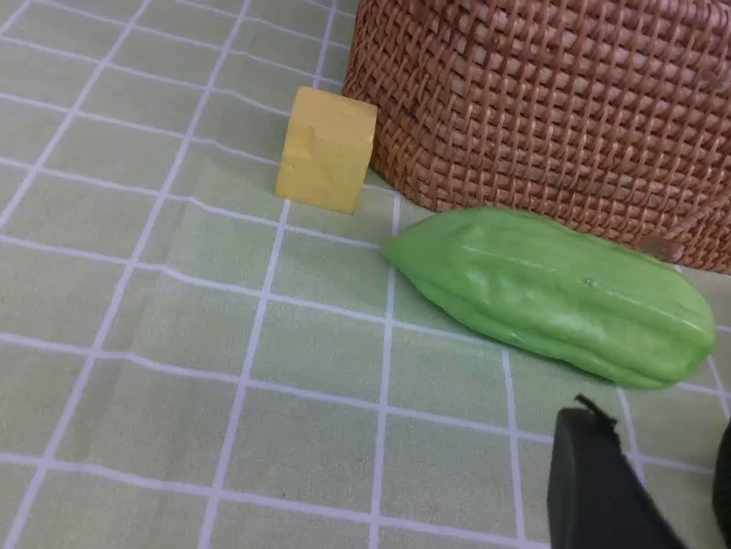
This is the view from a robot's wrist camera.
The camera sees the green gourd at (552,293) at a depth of 9.4 inches.
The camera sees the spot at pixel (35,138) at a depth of 10.9 inches.
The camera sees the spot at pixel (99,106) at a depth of 11.8 inches.
